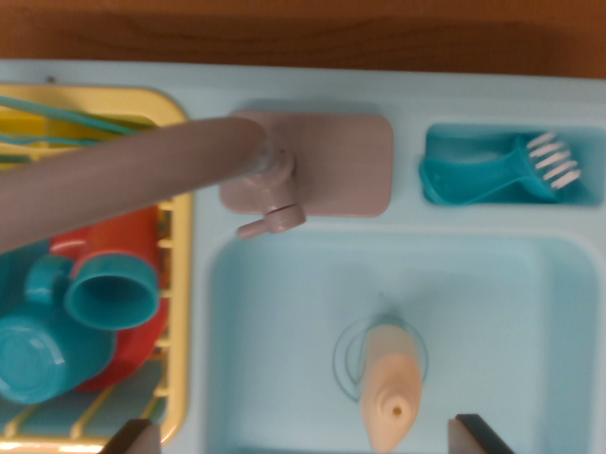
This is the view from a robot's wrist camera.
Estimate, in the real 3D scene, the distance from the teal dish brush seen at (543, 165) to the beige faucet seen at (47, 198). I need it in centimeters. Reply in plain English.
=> They're about 25.4 cm apart.
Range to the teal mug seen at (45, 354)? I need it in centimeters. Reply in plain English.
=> It's about 27.9 cm away.
